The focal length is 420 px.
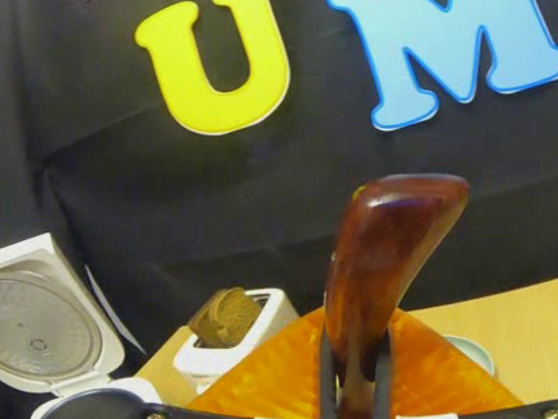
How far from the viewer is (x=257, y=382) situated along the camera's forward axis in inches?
4.07

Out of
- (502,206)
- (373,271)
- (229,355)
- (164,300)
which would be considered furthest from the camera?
(164,300)

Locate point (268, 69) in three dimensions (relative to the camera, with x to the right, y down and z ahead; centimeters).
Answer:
(-2.4, -28.4, 70.1)

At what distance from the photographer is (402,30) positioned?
0.58 m

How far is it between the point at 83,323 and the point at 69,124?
72.1 centimetres

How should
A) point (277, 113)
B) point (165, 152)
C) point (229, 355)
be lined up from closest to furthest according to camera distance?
point (229, 355) < point (277, 113) < point (165, 152)

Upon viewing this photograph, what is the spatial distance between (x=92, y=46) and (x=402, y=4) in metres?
0.74

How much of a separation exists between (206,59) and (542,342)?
809mm

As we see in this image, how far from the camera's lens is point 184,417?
8.0 centimetres

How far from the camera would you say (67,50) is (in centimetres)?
91.3

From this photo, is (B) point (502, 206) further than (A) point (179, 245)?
No

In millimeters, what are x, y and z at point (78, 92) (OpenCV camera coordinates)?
(-534, -309, 933)

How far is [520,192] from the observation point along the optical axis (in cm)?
59.9

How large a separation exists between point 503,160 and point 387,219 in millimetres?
618

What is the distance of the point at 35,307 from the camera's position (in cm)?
45.6

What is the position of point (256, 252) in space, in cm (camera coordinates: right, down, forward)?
(-5.0, 10.3, 85.8)

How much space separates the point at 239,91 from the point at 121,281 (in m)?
0.72

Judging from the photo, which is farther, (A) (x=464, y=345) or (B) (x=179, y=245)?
(B) (x=179, y=245)

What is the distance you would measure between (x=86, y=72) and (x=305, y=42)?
597 mm

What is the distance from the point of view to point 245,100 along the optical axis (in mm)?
740

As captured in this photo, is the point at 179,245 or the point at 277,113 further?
the point at 179,245

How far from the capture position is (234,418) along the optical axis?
0.265 ft

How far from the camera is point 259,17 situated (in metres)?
0.67
